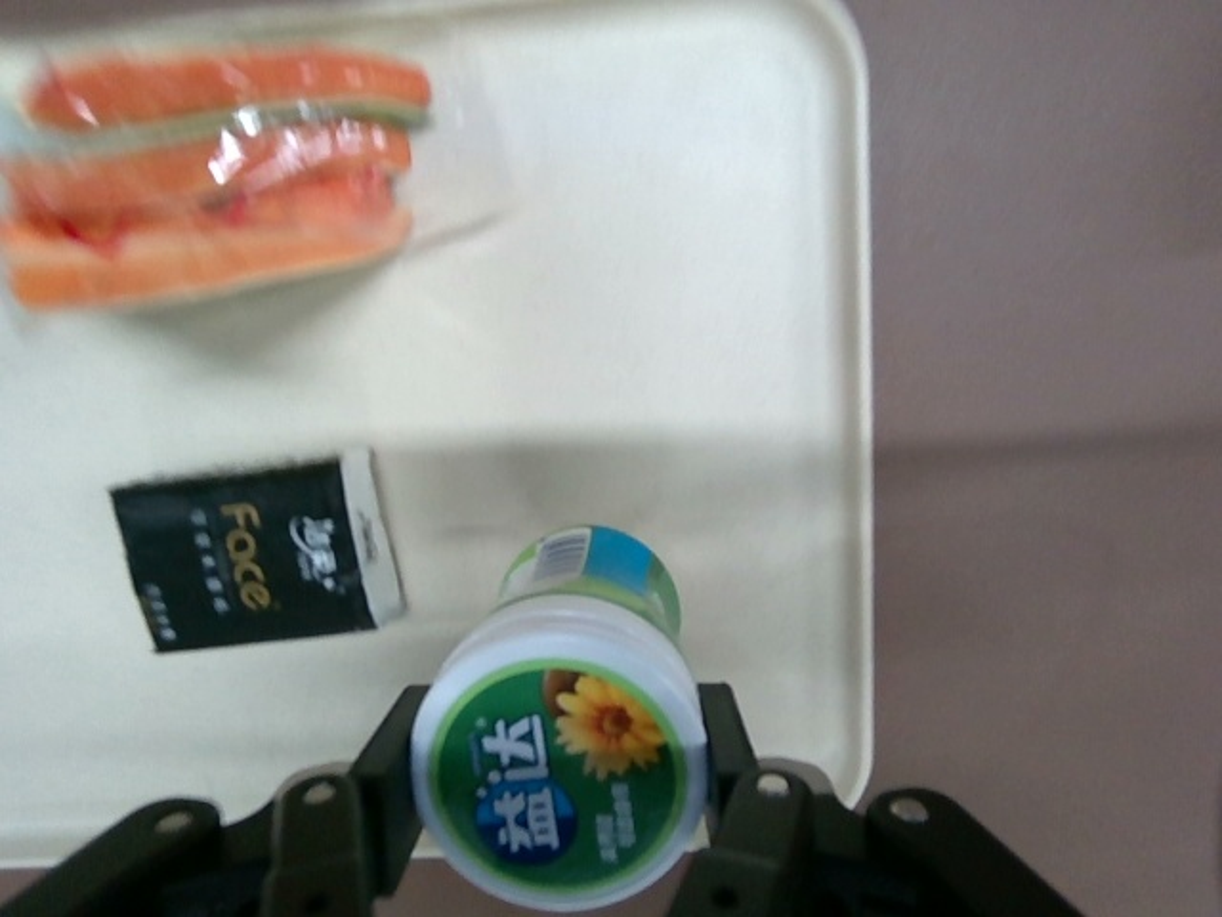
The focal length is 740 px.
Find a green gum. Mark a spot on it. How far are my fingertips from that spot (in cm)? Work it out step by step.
Where the fingertips would meet: at (573, 712), depth ≈ 15.5 cm
Green gum: at (560, 765), depth ≈ 13.0 cm
Forward = object depth − fingertip depth = 13.0 − 15.5 = -2.5 cm
Right of the fingertips ≈ -0.1 cm
Down from the fingertips ≈ 0.1 cm
Total distance = √(forward² + right² + down²) = √((-2.5)² + (-0.1)² + 0.1²) = 2.5 cm
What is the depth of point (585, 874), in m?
0.133
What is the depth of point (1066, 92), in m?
0.205
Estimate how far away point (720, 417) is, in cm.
22.6
